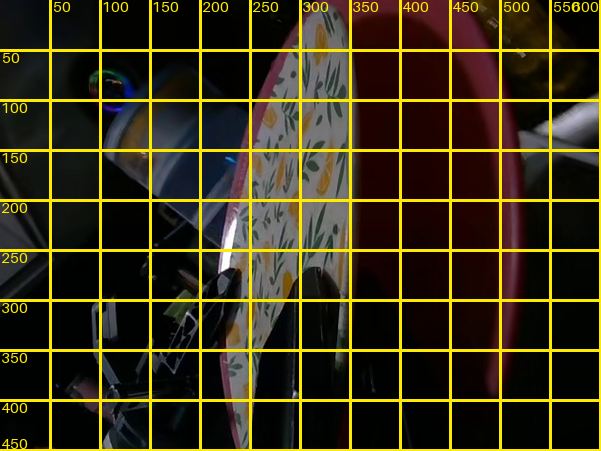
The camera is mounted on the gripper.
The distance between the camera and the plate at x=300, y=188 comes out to 6.0 in.
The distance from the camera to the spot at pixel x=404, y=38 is 4.9 in.
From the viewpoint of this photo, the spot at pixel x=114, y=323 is 10.7 in away.
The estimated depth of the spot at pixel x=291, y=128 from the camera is 6.9 in.
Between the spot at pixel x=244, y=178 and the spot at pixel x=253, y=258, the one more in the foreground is the spot at pixel x=253, y=258.
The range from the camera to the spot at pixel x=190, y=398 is 9.0 in.
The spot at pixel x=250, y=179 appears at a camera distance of 9.3 in.
